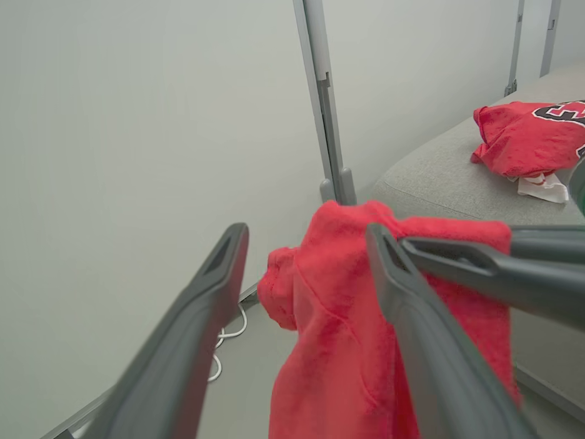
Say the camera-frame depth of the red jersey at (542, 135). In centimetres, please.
36.7 centimetres.
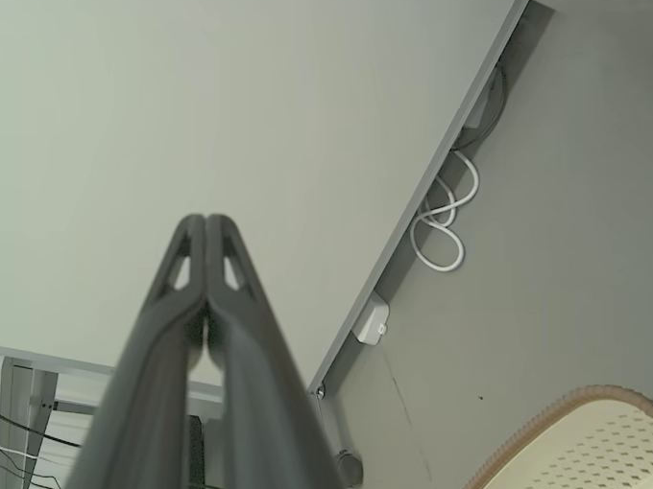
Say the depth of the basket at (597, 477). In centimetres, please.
52.2 centimetres.
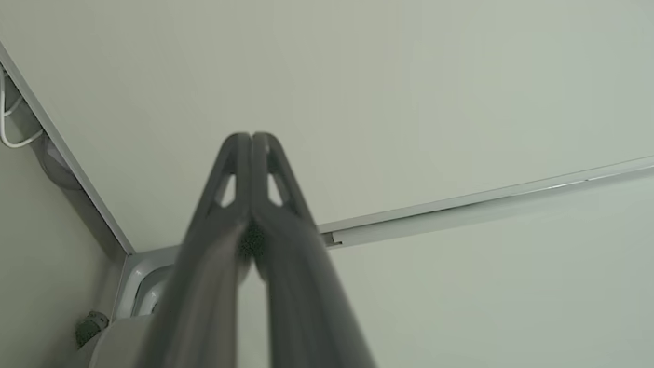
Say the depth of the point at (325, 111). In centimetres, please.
79.0 centimetres.
